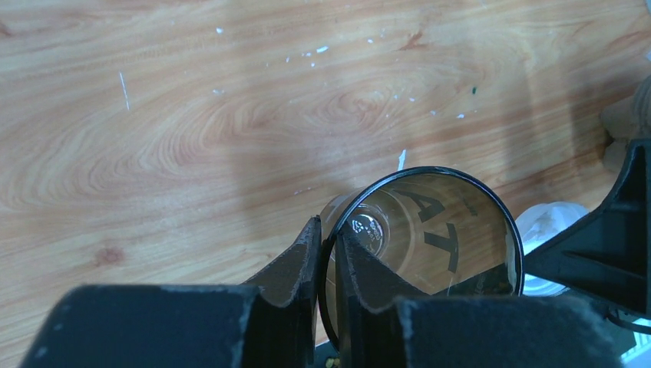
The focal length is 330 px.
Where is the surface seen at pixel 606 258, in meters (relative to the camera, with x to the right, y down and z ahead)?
(0.172, 0.045, 0.206)

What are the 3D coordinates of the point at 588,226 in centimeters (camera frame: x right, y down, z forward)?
(16.4, 2.5, 21.0)

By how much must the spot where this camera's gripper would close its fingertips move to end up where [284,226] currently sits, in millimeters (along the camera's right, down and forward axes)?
(-32, 11, 90)

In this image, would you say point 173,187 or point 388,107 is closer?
point 173,187

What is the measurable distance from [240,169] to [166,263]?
0.258 feet

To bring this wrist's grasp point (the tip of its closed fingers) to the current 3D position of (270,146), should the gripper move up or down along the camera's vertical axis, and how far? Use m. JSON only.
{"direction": "up", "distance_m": 0.046}

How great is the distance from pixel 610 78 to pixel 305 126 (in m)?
0.308

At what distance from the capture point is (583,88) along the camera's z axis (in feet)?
1.019

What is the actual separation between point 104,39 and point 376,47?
7.07 inches

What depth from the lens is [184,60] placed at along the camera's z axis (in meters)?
0.213

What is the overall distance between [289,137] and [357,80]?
0.221 feet

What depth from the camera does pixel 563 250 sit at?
226 mm

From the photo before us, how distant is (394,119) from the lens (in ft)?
0.845

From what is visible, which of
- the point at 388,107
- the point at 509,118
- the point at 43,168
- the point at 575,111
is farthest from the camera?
the point at 575,111

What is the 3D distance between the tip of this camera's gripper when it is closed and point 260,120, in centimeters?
11.2

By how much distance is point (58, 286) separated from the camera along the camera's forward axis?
20.2 cm

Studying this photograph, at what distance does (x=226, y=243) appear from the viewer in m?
0.228

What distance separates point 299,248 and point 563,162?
1.012 feet

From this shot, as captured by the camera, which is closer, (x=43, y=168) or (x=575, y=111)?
(x=43, y=168)

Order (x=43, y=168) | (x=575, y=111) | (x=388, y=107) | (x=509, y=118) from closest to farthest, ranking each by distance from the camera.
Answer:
1. (x=43, y=168)
2. (x=388, y=107)
3. (x=509, y=118)
4. (x=575, y=111)

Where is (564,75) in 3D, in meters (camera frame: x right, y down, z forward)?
(0.215, -0.103, 0.303)

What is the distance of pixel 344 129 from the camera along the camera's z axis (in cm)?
24.7

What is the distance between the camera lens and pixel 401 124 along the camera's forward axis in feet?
0.851

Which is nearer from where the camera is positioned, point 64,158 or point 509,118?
point 64,158

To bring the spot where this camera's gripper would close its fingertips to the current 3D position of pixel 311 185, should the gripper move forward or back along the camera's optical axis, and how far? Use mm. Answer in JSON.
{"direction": "forward", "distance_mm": 93}

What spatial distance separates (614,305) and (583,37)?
0.246m

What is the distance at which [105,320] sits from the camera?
0.104 feet
